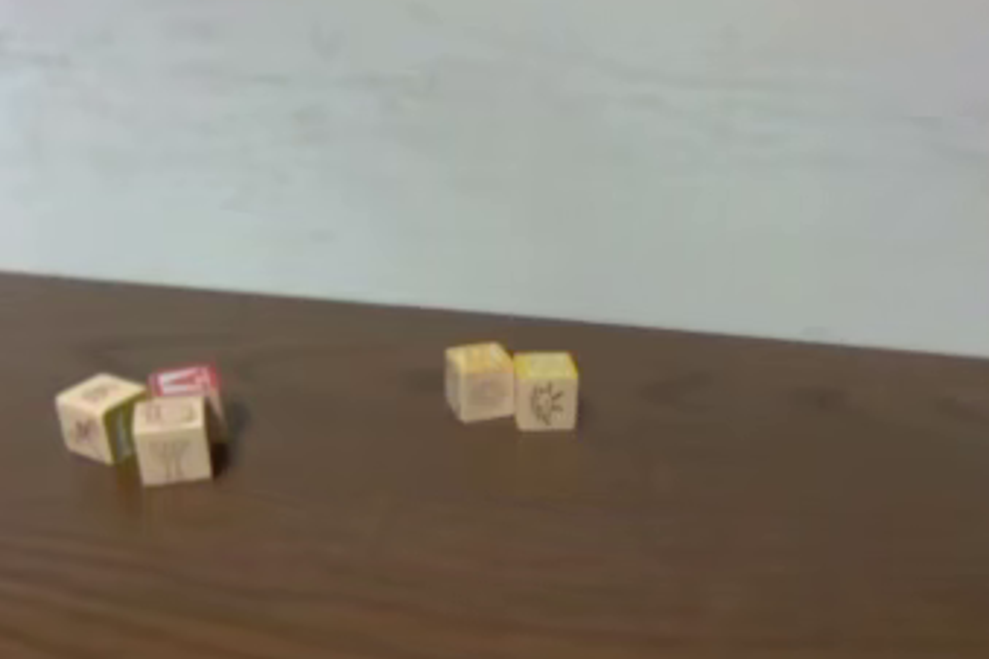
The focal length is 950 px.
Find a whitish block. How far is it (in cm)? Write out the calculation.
Pixel: (170, 415)
Edges: (167, 396), (177, 483)
Apparent size = √((177 - 167)² + (483 - 396)²) = 88 px
Physical size ≈ 4.0 cm
Depth = focal length · physical size / apparent size = 950 · 4.0 / 88 = 43.2 cm
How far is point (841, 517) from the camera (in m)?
0.435
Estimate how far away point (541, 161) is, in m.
0.556
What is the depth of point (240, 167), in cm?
58.0
